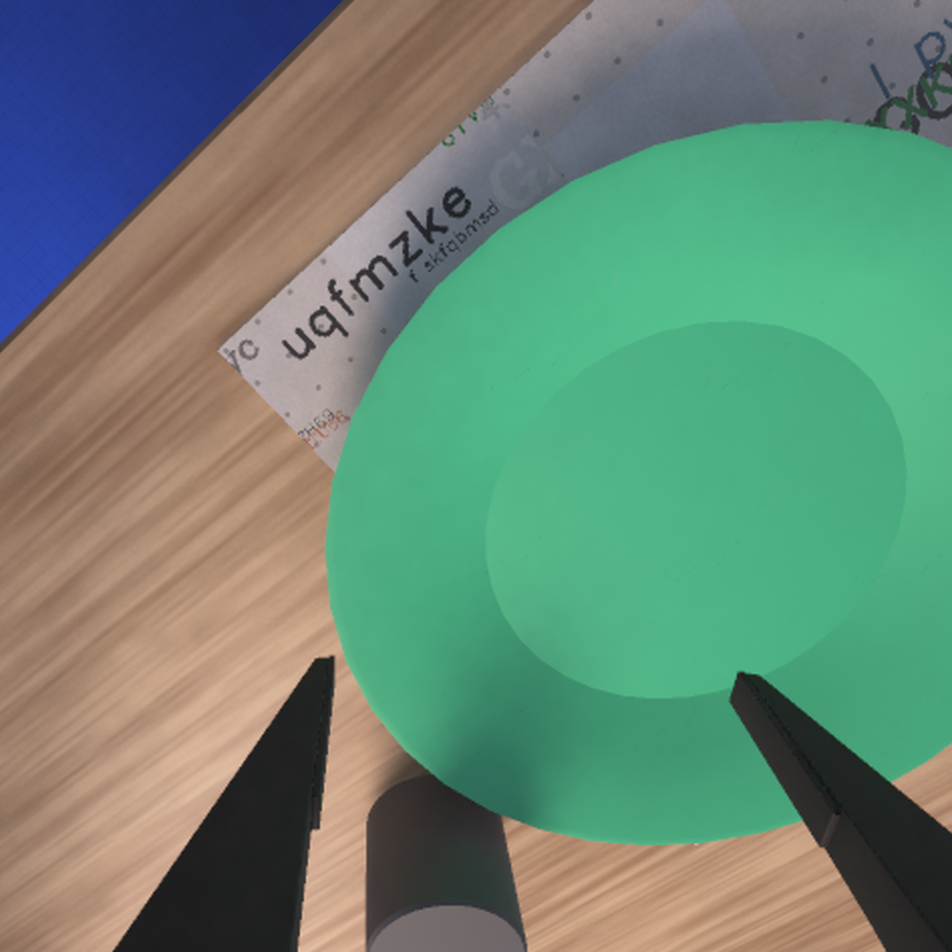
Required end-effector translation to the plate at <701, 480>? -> Right by 0.060 m, up by 0.009 m, forward by 0.074 m.
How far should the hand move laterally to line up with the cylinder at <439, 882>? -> Left by 0.014 m.
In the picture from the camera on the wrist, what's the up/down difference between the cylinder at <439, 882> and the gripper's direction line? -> Down by 0.102 m.
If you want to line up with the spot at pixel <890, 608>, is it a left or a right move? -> Right.
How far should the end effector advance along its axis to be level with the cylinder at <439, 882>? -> About 0.032 m.
